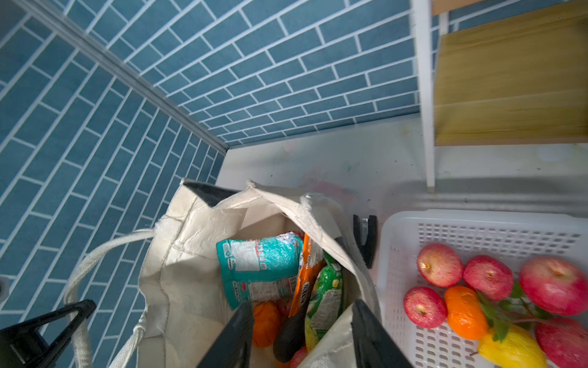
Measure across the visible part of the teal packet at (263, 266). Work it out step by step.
Actual size ≈ 11.6 cm
Endpoints: (258, 239), (269, 300)
Size in pixels = √((269 − 258)² + (300 − 239)²) = 62 px
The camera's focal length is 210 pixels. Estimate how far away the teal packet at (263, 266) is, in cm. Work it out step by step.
Distance = focal length × actual size ÷ size in pixels = 210 × 11.6 ÷ 62 = 39.3 cm
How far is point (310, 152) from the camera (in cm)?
62.4
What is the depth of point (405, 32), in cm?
37.0
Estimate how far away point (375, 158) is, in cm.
51.0
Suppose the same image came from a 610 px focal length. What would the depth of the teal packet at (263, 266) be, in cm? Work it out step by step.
Distance = focal length × actual size ÷ size in pixels = 610 × 11.6 ÷ 62 = 114.1 cm
